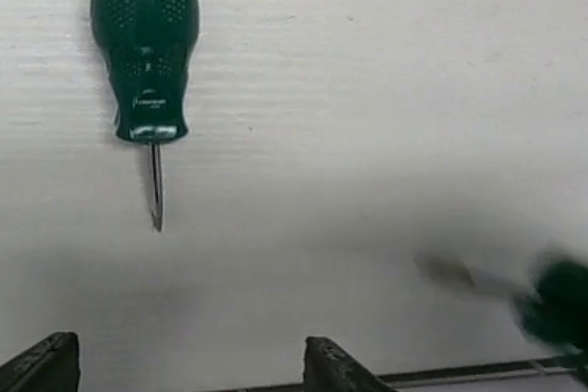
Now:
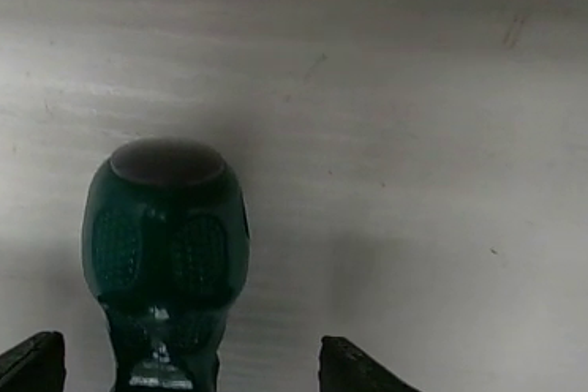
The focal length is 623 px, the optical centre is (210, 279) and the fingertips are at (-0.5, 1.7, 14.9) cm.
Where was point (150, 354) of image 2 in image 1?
[141, 87]
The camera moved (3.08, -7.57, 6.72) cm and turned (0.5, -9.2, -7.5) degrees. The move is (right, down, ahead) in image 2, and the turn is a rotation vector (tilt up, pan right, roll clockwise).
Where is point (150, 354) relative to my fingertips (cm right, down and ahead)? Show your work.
Match in image 1: (141, 87)
Lens distortion: small
With the camera's turn undone = (141, 87) rotated by (-0.5, 9.2, 7.5) degrees = (266, 92)
Parallax in y = 92 - 354 = -262 px
Pixels from centre = 92 - 279 = -187 px
Depth = (focal length * move down - pixels from centre * move ahead) / parallax = (623 * (-7.57) - (-187) * 6.72) / (-262) = (-4716.11 - (-1256.64)) / (-262) = -3459.47 / (-262) = 13.2 cm
Right of the camera = (x - centre x) * depth / focal length = (150 - 210) * 13.2 / 623 = -1.3 cm
Down from the camera = (y - centre y) * depth / focal length = (354 - 279) * 13.2 / 623 = 1.6 cm
Offset = (right, down, depth) - fingertips = (-1.3, 1.6, 13.2) - (-0.5, 1.7, 14.9) = (-0.8, -0.1, -1.7) cm
Between the fingers? maybe
